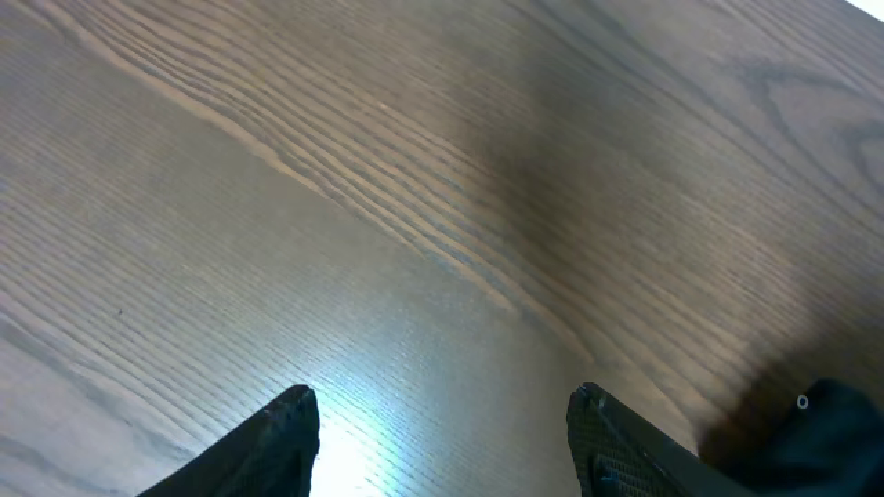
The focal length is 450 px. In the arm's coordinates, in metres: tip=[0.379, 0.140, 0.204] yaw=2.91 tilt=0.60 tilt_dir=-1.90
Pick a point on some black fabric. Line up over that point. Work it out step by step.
Black fabric: at (818, 460)
Going straight down, the gripper lands at: (422, 343)
Gap right in the picture ≈ 0.253 m
Gap up in the picture ≈ -0.071 m
Picture right, in the arm's axes = (cos(yaw), sin(yaw)) = (cos(2.91), sin(2.91)) = (-0.973, 0.230)
Picture up, in the arm's axes = (-sin(yaw), cos(yaw)) = (-0.230, -0.973)
Move = gap right * picture right + gap up * picture up = 0.253 * (-0.973, 0.230) + (-0.071) * (-0.230, -0.973) = (-0.230, 0.127) m
Goal = tip + move = (0.379, 0.140) + (-0.230, 0.127) = (0.149, 0.267) m
Distance to move = sqrt((-0.230)^2 + 0.127^2) = 0.263 m
Lined up to begin with (within 0.02 m)? 0.263 >= 0.02, so no
